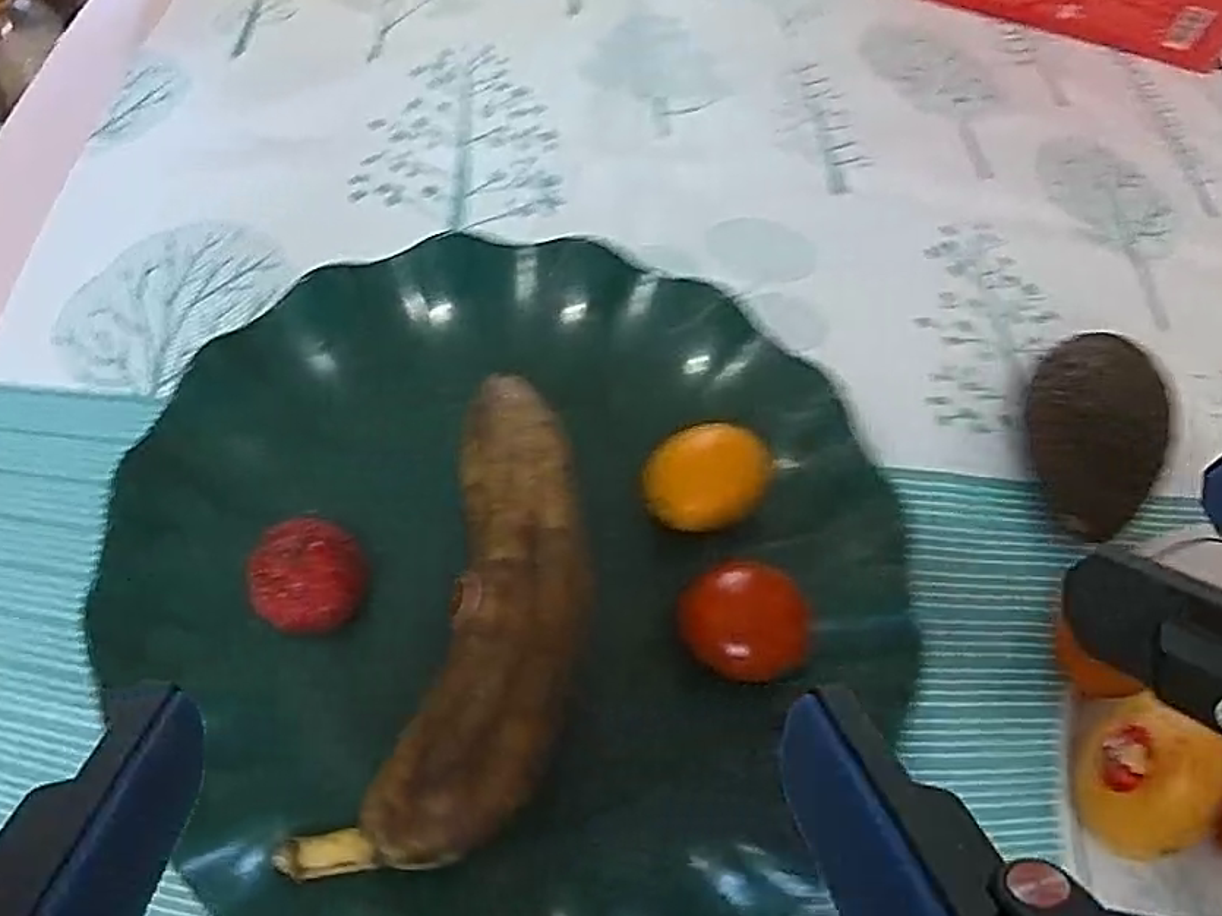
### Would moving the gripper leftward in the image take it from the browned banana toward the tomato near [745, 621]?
no

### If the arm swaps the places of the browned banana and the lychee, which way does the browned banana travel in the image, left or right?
left

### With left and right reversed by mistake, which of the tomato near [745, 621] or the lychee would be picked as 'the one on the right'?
the lychee

